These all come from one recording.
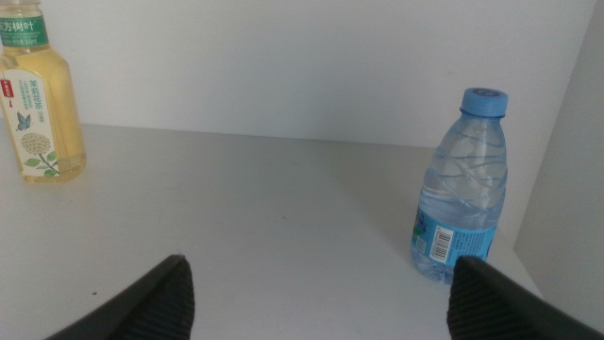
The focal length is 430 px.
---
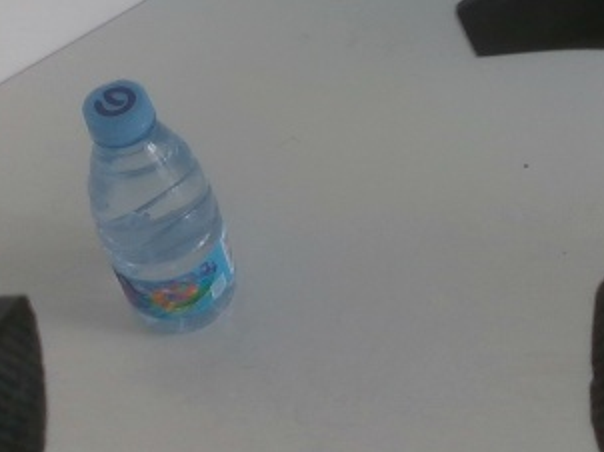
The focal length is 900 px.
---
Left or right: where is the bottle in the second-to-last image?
right

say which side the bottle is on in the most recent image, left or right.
left

